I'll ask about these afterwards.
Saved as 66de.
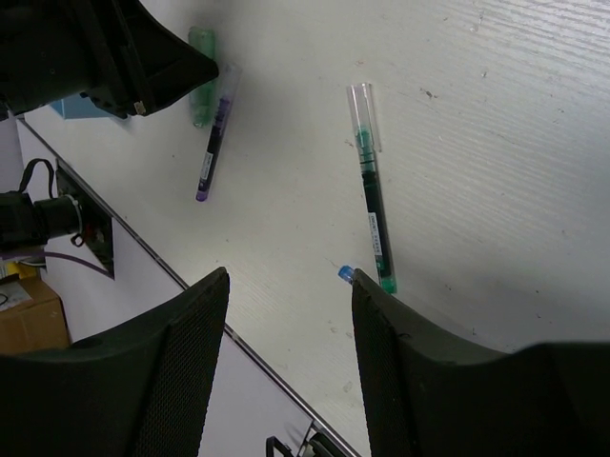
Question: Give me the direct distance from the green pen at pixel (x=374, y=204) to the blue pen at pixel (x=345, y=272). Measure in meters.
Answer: Roughly 0.061 m.

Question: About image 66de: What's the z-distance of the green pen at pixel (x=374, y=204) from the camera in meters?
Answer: I'd estimate 0.249 m.

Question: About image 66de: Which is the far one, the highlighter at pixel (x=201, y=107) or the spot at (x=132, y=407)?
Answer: The highlighter at pixel (x=201, y=107) is deeper.

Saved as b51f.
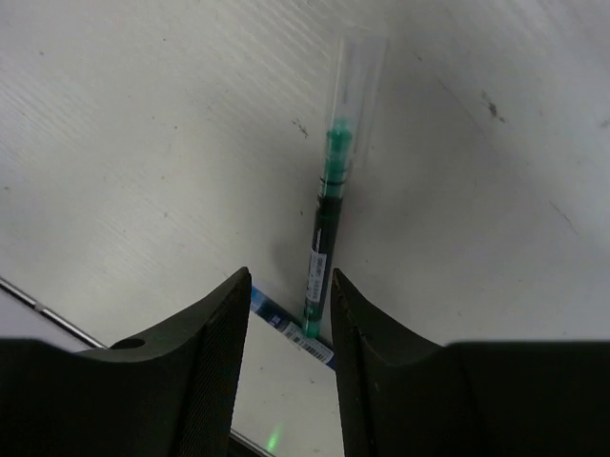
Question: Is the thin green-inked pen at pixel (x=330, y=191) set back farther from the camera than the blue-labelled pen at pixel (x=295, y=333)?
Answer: no

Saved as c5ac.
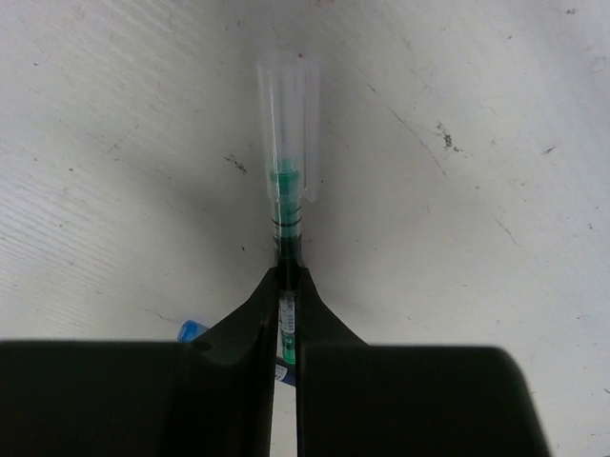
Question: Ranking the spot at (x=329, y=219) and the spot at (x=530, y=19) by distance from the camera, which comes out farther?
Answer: The spot at (x=329, y=219) is the farther one.

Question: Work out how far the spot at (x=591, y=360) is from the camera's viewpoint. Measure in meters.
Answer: Close to 0.193 m.

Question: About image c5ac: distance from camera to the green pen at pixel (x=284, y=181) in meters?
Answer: I'd say 0.114 m.

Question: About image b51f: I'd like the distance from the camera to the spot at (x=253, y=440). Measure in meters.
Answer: It's 0.314 m away.

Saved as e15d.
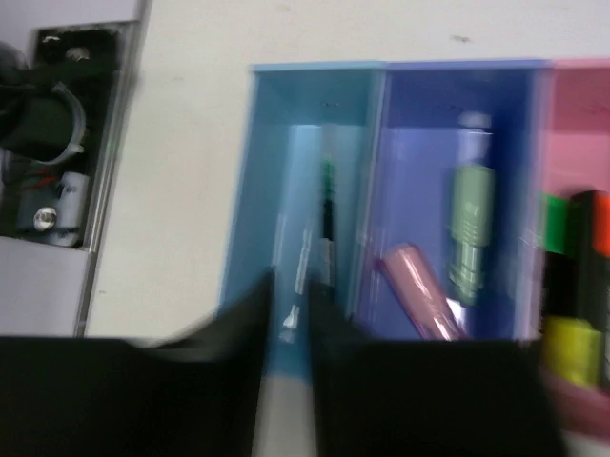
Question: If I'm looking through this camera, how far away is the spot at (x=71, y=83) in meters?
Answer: 0.333 m or so.

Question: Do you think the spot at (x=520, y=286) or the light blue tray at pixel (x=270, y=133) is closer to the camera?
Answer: Should be the spot at (x=520, y=286).

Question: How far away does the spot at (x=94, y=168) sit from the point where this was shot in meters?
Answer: 0.322 m from the camera.

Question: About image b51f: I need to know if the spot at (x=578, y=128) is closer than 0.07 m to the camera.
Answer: no

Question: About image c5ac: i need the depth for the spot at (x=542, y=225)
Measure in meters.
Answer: That's 0.128 m.

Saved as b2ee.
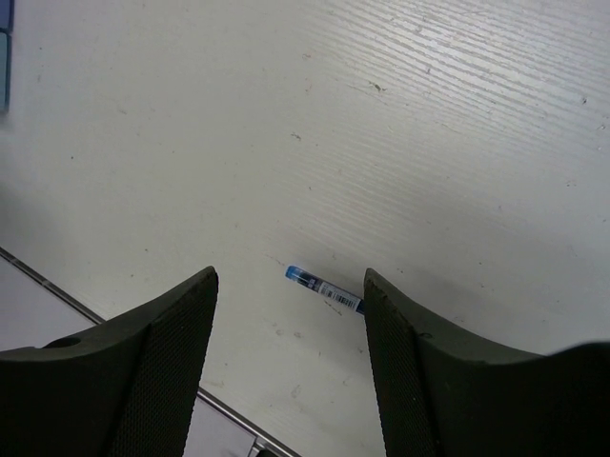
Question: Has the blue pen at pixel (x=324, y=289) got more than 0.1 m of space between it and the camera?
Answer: yes

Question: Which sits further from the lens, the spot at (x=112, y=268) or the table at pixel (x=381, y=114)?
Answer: The farther one is the spot at (x=112, y=268).

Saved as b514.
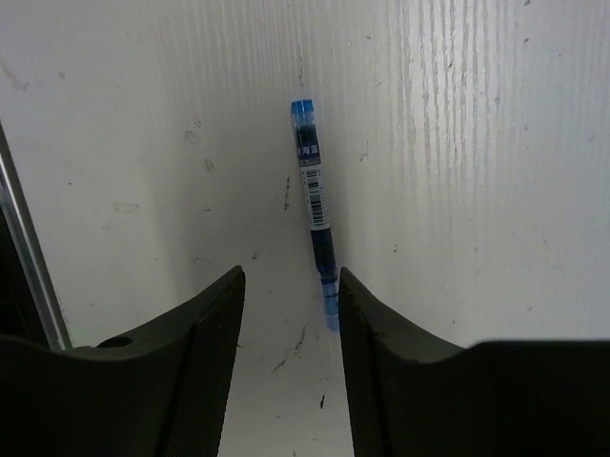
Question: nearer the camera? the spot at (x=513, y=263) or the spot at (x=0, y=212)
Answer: The spot at (x=513, y=263) is nearer.

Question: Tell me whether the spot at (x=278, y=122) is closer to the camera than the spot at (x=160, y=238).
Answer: yes

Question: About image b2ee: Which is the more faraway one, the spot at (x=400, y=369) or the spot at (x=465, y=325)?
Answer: The spot at (x=465, y=325) is deeper.

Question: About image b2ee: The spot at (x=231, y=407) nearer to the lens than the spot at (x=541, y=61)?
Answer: no

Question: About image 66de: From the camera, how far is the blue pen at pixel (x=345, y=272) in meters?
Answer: About 0.282 m from the camera.

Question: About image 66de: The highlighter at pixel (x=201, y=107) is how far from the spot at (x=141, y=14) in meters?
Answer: Close to 0.094 m.

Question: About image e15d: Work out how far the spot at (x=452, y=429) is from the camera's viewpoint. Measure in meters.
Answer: About 0.029 m from the camera.

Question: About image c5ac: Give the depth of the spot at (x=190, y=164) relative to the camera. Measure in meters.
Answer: Its depth is about 0.112 m.

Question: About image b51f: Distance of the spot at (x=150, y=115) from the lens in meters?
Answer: Roughly 0.149 m.

